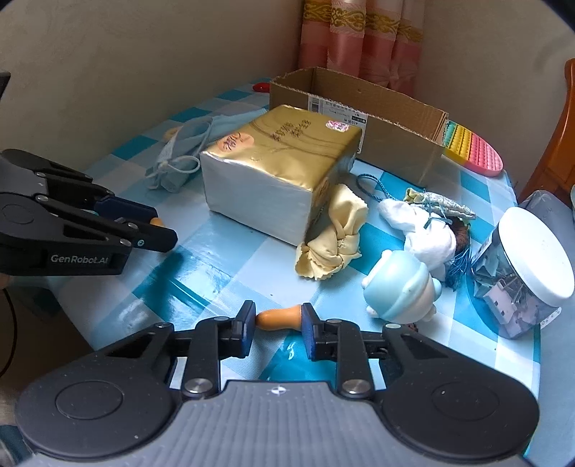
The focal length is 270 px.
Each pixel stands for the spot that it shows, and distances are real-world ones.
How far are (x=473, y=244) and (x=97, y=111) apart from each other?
0.48 m

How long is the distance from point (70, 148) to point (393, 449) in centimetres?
39.1

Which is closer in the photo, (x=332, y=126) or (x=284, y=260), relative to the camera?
(x=284, y=260)

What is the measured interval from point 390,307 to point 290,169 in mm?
112

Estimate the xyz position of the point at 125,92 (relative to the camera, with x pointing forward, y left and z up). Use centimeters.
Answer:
(27.8, 21.1, 21.2)

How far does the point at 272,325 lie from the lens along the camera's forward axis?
0.510 ft

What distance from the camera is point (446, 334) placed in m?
0.17

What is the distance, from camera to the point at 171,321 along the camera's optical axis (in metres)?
0.17

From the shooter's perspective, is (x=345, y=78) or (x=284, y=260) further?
(x=345, y=78)

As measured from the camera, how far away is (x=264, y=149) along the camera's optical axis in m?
0.19

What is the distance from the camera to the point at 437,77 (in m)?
0.78

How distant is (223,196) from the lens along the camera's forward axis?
0.21 metres

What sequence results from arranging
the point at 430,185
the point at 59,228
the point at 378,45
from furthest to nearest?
the point at 378,45 → the point at 430,185 → the point at 59,228

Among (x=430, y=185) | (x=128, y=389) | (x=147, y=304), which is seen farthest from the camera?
(x=430, y=185)

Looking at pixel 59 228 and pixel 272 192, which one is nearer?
pixel 59 228

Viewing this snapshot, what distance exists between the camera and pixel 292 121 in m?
0.23

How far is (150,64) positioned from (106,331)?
1.153ft

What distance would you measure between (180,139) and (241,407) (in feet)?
0.81

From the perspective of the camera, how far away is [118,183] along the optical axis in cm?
25.9

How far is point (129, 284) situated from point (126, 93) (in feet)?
0.91

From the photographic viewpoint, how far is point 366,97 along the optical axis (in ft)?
1.17

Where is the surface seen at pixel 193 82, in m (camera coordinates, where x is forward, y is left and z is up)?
(0.374, 0.145, 0.277)

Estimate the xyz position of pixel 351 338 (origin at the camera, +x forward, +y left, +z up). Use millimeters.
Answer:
(84, -24, -31)
